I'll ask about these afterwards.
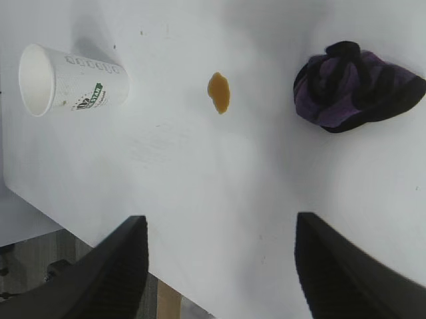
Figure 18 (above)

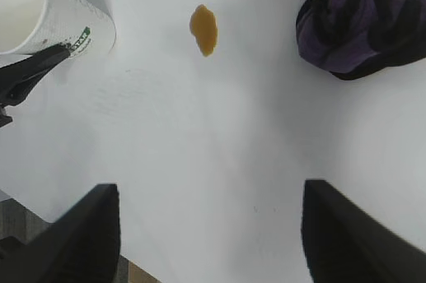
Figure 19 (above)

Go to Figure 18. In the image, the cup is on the left.
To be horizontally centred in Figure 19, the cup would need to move right.
